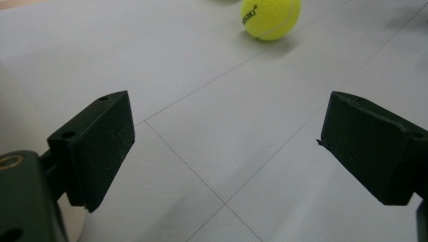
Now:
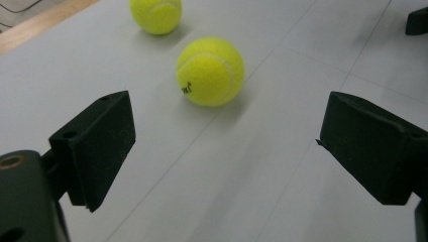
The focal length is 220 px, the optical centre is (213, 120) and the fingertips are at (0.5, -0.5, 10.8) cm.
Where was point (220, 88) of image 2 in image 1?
[281, 13]
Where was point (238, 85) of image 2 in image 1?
[294, 18]
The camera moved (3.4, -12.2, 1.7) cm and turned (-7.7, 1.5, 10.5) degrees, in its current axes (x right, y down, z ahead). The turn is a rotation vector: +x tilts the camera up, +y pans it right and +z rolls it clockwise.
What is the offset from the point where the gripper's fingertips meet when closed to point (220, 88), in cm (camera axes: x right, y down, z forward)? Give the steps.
Match in image 1: (281, 13)
Lens distortion: small
Corrected for the turn = (281, 13) rotated by (7.7, -1.5, -10.5) degrees = (255, -37)
Parallax in y = -37 - 88 = -125 px
Pixels from centre = -37 - 120 = -157 px
Depth = (focal length × move down - pixels from centre × move ahead) / parallax = (220 × (-12.2) - (-157) × 1.7) / (-125) = (-2684 - (-266.9)) / (-125) = -2417.1 / (-125) = 19.3 cm
Right of the camera = (x - centre x) × depth / focal length = (220 - 213) × 19.3 / 220 = 0.6 cm
Down from the camera = (y - centre y) × depth / focal length = (88 - 120) × 19.3 / 220 = -2.8 cm
Offset = (right, down, depth) - fingertips = (0.6, -2.8, 19.3) - (0.5, -0.5, 10.8) = (0.1, -2.3, 8.5) cm
Would closing now pinch that exact spot? no
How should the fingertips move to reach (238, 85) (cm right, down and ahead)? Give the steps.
Match in image 1: (294, 18)
Lens distortion: small
Corrected for the turn = (294, 18) rotated by (7.7, -1.5, -10.5) degrees = (270, -33)
Parallax in y = -33 - 85 = -118 px
Pixels from centre = -33 - 120 = -153 px
Depth = (focal length × move down - pixels from centre × move ahead) / parallax = (220 × (-12.2) - (-153) × 1.7) / (-118) = (-2684 - (-260.1)) / (-118) = -2423.9 / (-118) = 20.5 cm
Right of the camera = (x - centre x) × depth / focal length = (238 - 213) × 20.5 / 220 = 2.3 cm
Down from the camera = (y - centre y) × depth / focal length = (85 - 120) × 20.5 / 220 = -3.3 cm
Offset = (right, down, depth) - fingertips = (2.3, -3.3, 20.5) - (0.5, -0.5, 10.8) = (1.8, -2.8, 9.7) cm
Would closing now pinch that exact spot? no
